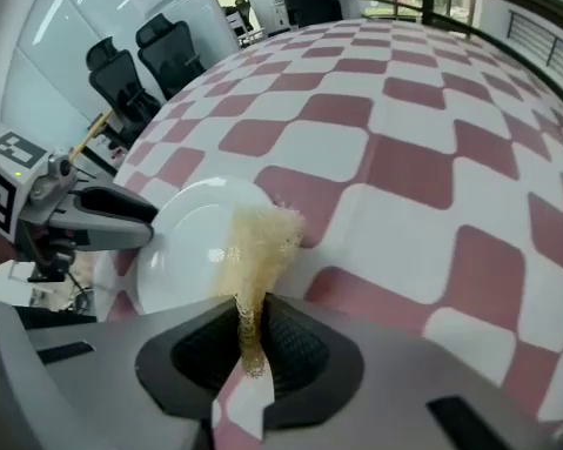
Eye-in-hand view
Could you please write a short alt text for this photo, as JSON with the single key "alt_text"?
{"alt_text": "A robot gripper holds a pale, fibrous scrubber near a plate on a checkered tablecloth, while another gripper reaches in from the left."}

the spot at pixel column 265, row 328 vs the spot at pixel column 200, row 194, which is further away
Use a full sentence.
Measured from the camera, the farther of the spot at pixel column 265, row 328 and the spot at pixel column 200, row 194 is the spot at pixel column 200, row 194.

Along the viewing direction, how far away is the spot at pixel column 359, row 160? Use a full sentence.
The spot at pixel column 359, row 160 is at a depth of 5.9 in.

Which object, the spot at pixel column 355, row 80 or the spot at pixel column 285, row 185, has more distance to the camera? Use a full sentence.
As for the spot at pixel column 355, row 80 and the spot at pixel column 285, row 185, the farther away is the spot at pixel column 355, row 80.

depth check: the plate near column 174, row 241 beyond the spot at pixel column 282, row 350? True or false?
true

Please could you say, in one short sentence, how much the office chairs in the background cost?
I'm afraid the photo can't tell me how much the chairs cost.

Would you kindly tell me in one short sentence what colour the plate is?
The plate is white.

